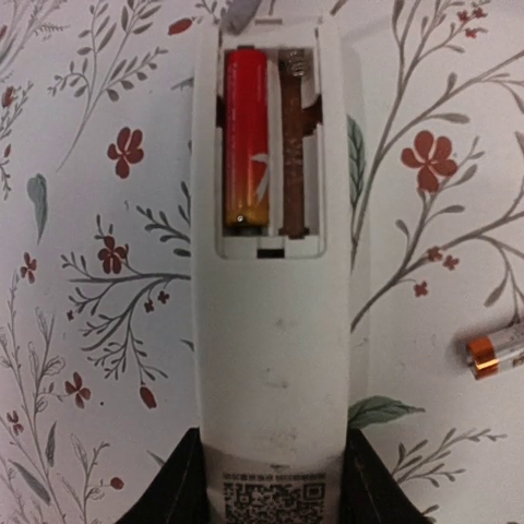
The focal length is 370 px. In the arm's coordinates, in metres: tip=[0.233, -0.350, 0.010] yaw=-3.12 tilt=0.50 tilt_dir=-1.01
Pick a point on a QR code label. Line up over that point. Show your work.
QR code label: at (294, 499)
Going straight down, the gripper lands at: (282, 430)
Error right in the picture: about 0.012 m
Error up in the picture: about 0.005 m, after correcting for the viewing angle (in raw pixels, the point is below the landing spot)
Picture right, in the arm's axes = (cos(yaw), sin(yaw)) = (cos(-3.12), sin(-3.12)) = (-1.000, -0.022)
Picture up, in the arm's axes = (-sin(yaw), cos(yaw)) = (0.022, -1.000)
Move = error right * picture right + error up * picture up = 0.012 * (-1.000, -0.022) + 0.005 * (0.022, -1.000) = (-0.012, -0.005) m
Target = tip + move = (0.233, -0.350) + (-0.012, -0.005) = (0.221, -0.355) m
Length of the move = sqrt((-0.012)^2 + (-0.005)^2) = 0.013 m
Lined up to begin with (within 0.02 m)? 0.013 < 0.02, so yes
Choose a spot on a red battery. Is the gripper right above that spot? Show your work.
Red battery: at (246, 179)
Going straight down, the gripper lands at: (282, 430)
Error right in the picture: about -0.003 m
Error up in the picture: about 0.069 m
Picture right, in the arm's axes = (cos(yaw), sin(yaw)) = (cos(-3.12), sin(-3.12)) = (-1.000, -0.022)
Picture up, in the arm's axes = (-sin(yaw), cos(yaw)) = (0.022, -1.000)
Move = error right * picture right + error up * picture up = -0.003 * (-1.000, -0.022) + 0.069 * (0.022, -1.000) = (0.005, -0.069) m
Target = tip + move = (0.233, -0.350) + (0.005, -0.069) = (0.238, -0.419) m
Length of the move = sqrt(0.005^2 + (-0.069)^2) = 0.069 m
Lined up (within 0.02 m)? 0.069 >= 0.02, so no
